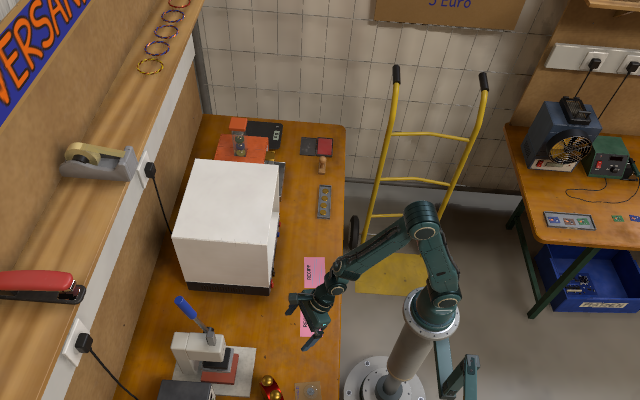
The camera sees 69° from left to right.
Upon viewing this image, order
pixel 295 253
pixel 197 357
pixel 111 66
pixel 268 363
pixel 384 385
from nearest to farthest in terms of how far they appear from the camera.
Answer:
1. pixel 111 66
2. pixel 197 357
3. pixel 268 363
4. pixel 295 253
5. pixel 384 385

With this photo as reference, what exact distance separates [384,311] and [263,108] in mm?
1235

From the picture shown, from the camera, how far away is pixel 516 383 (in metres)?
2.263

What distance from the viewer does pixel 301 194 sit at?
192.5 cm

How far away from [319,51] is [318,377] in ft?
4.716

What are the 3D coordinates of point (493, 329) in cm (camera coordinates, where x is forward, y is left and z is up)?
(243.3, -89.8, -67.0)

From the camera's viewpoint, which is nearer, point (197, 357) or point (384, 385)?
point (197, 357)

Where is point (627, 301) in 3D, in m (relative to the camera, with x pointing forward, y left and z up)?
(2.432, -1.591, -0.525)

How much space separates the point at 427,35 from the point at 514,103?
61.1cm

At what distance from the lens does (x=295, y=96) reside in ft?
7.818

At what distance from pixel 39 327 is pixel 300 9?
1.641 m

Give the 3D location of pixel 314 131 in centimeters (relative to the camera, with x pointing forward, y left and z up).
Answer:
(216.8, 2.5, 31.6)

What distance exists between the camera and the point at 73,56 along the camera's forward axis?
1022mm

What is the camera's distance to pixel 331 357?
1.506m

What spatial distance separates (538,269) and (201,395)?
2099 millimetres

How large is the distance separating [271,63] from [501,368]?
6.090 ft

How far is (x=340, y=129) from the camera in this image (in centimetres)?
218.7

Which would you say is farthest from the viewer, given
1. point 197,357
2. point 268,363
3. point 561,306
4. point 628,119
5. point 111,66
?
point 561,306

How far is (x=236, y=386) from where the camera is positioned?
4.659 feet

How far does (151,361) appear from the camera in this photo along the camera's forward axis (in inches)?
57.61

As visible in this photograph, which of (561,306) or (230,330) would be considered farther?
(561,306)

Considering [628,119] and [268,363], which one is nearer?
[268,363]

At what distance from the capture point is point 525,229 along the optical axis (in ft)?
9.380
